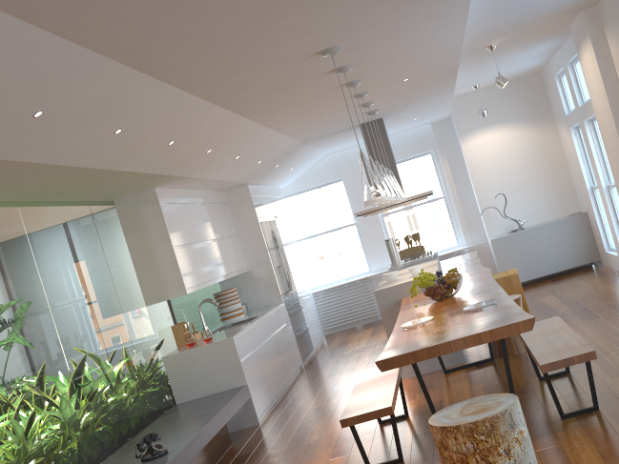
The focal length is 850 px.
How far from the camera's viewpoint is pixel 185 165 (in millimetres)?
7004

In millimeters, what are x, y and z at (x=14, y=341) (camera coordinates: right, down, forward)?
(-1814, 678, 5298)

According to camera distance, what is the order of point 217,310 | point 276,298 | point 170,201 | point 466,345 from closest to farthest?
point 466,345, point 170,201, point 217,310, point 276,298

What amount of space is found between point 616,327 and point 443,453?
345cm

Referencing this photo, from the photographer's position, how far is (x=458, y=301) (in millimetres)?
6037

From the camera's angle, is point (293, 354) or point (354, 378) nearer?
point (354, 378)

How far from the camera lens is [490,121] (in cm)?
1151

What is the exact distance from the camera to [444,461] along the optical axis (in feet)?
13.4

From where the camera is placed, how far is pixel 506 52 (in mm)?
8759

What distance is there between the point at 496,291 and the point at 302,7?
2.76m

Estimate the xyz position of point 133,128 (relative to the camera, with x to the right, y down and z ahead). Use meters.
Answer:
(-1.07, -0.63, 5.21)

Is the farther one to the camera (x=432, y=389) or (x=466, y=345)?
(x=432, y=389)

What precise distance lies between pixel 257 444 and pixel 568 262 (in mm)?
5915

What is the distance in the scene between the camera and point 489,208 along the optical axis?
37.9 ft

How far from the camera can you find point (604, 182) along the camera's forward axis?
9524 millimetres

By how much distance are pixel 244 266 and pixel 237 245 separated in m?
0.26

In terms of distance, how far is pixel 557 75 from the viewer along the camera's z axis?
34.4ft

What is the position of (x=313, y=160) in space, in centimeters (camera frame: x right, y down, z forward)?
(6, -99, 1174)

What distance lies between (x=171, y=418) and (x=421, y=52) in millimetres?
3496

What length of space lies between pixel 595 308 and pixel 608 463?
14.2 ft

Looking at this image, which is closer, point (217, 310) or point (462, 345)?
point (462, 345)

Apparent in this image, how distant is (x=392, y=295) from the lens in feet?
24.5

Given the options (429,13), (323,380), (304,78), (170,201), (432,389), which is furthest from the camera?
(323,380)
